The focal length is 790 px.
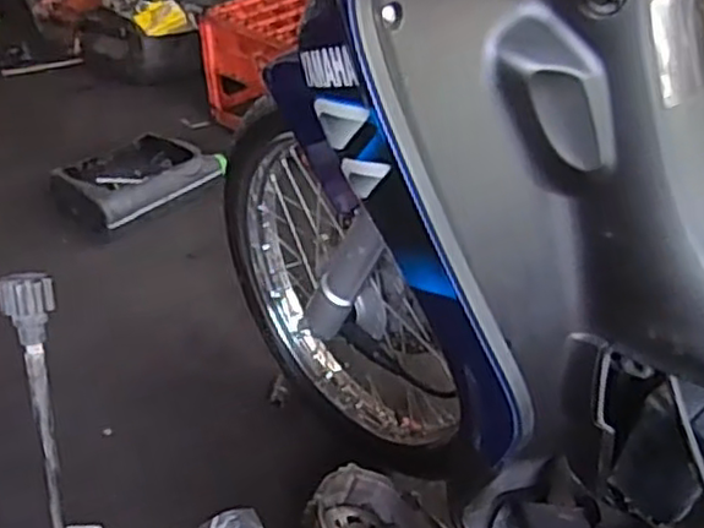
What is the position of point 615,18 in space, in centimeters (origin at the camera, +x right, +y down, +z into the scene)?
(17.3, -16.0, 53.8)

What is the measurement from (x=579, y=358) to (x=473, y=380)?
108 millimetres

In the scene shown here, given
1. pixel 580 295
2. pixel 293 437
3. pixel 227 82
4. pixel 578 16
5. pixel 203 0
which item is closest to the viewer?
pixel 578 16

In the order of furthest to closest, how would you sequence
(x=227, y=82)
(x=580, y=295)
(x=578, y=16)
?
(x=227, y=82) → (x=580, y=295) → (x=578, y=16)

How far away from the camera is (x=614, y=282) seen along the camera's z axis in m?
0.610

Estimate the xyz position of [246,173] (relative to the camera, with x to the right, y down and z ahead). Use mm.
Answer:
(-138, -116, 1039)

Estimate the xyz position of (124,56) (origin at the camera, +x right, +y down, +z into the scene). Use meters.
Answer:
(-0.582, -0.523, 2.044)

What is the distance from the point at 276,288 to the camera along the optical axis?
1.128 meters

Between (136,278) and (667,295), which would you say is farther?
(136,278)

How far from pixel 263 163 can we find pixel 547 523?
0.577 metres

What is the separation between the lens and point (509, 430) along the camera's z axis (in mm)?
560

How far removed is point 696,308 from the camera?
0.586 meters

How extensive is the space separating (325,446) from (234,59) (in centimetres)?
105.2

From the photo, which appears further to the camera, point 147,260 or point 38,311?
point 147,260

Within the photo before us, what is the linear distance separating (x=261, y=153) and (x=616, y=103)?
0.538 meters

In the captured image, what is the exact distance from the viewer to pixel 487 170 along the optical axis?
0.575m

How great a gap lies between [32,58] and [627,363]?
2.085 metres

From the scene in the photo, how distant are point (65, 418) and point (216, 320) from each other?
1.081ft

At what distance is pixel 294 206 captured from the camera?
100.3cm

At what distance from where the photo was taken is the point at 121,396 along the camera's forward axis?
1171mm

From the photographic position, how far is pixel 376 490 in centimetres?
98.4

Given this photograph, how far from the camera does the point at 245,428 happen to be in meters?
1.126
